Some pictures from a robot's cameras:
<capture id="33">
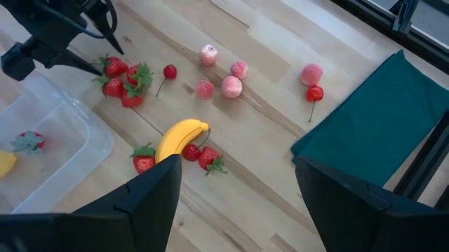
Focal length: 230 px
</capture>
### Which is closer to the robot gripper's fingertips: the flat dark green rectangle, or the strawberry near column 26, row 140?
the flat dark green rectangle

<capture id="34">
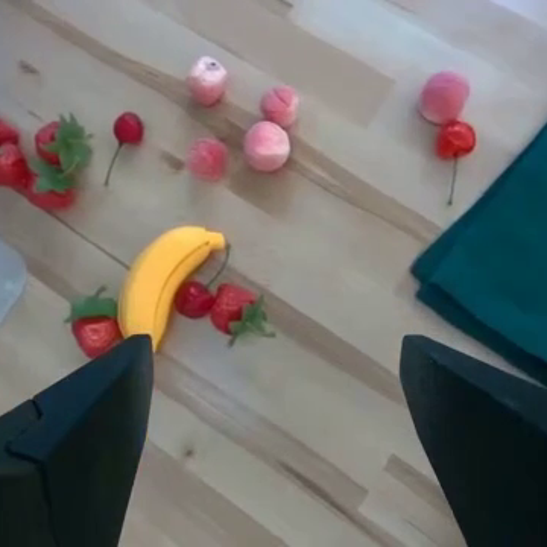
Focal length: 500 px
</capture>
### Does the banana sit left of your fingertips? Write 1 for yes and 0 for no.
1

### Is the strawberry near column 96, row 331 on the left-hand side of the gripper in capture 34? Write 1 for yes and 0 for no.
1

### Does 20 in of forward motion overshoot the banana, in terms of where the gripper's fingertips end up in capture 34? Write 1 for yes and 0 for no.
1

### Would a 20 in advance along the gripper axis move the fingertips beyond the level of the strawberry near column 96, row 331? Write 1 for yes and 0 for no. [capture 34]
1

